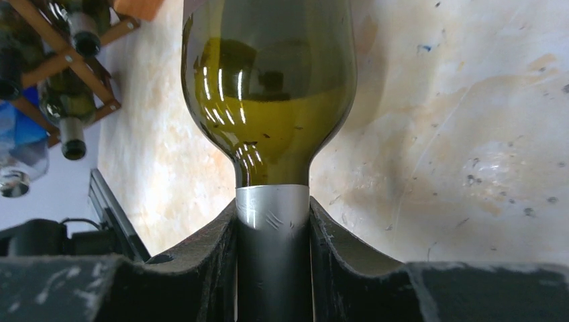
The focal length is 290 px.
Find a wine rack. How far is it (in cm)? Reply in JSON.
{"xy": [88, 68], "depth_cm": 45.9}
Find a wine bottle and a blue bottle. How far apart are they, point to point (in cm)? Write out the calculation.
Wine bottle: at (68, 107), depth ≈ 44.3 cm
Blue bottle: at (24, 160), depth ≈ 42.3 cm
Gap in the image plane ≈ 9.6 cm
Depth gap = 44.3 - 42.3 = 2.0 cm
Total distance = √(gap in the image plane² + depth gap²) = √(9.6² + 2.0²) = 9.8 cm
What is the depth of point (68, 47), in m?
0.43
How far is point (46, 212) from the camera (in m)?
0.69
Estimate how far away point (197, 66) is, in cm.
10.7
